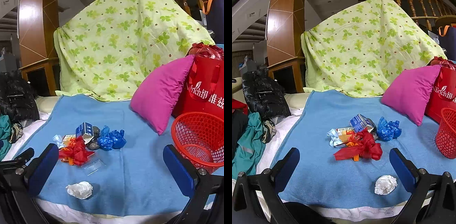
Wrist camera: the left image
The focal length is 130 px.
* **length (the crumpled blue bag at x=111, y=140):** 8.7 cm.
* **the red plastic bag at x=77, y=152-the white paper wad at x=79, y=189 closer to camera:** The white paper wad.
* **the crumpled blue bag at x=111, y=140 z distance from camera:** 45.8 cm.
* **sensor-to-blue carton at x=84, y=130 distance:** 49.2 cm.
